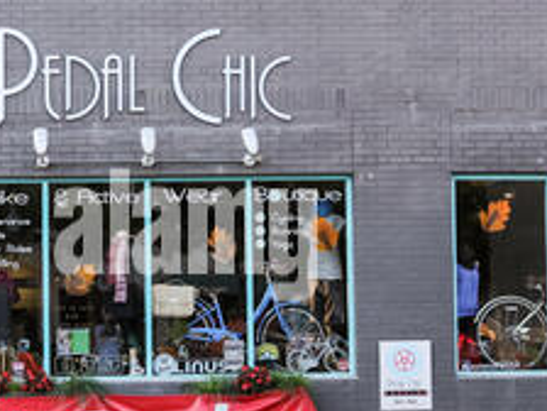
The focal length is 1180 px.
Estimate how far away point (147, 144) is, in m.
11.570
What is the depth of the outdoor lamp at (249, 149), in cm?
1160.2
